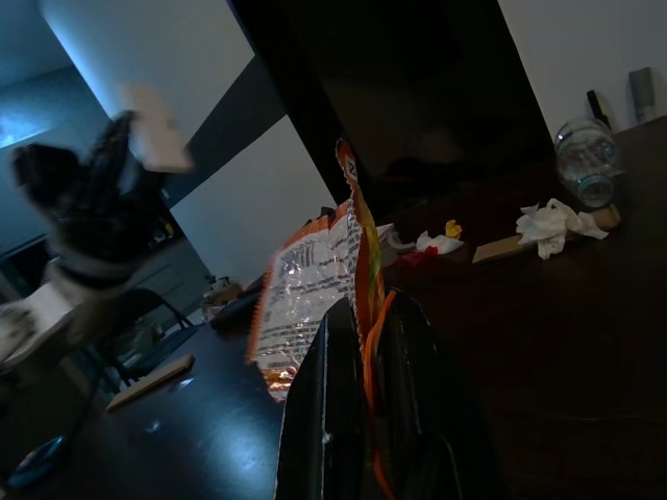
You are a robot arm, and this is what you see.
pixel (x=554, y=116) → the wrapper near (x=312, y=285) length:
0.868 m.
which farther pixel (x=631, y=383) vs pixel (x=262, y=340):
Pixel (x=631, y=383).
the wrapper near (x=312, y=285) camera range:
0.144 m.
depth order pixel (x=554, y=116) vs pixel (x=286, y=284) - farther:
Pixel (x=554, y=116).
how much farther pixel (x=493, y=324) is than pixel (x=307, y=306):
0.223 m.
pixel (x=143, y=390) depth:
0.685 m.
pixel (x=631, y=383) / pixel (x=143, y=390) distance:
0.673 m.
